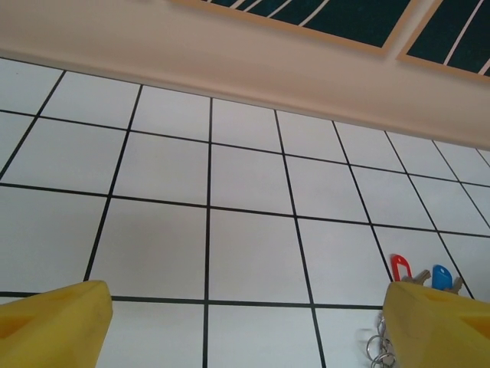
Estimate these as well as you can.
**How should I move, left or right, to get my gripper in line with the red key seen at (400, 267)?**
right

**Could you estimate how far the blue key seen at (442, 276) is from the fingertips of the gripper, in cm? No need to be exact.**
34 centimetres

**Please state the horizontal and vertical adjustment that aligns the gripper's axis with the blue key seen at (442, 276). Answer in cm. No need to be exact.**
22 centimetres right and 17 centimetres down

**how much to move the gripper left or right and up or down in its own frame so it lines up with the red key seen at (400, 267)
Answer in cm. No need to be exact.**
17 centimetres right and 16 centimetres down

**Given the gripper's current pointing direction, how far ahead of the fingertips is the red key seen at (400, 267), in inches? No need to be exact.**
8 inches

